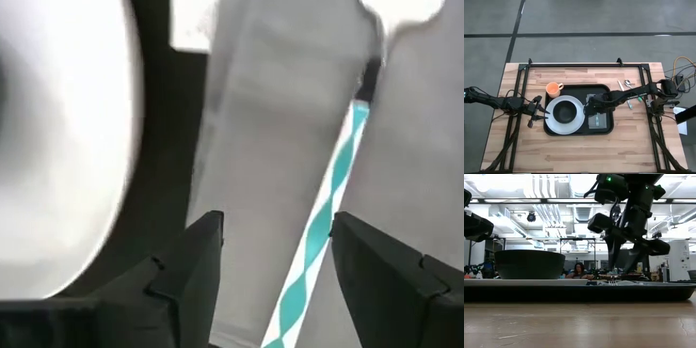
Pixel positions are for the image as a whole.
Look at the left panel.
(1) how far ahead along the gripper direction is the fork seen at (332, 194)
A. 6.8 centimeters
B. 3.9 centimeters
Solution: B
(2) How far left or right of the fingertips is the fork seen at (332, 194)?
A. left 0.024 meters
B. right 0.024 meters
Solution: B
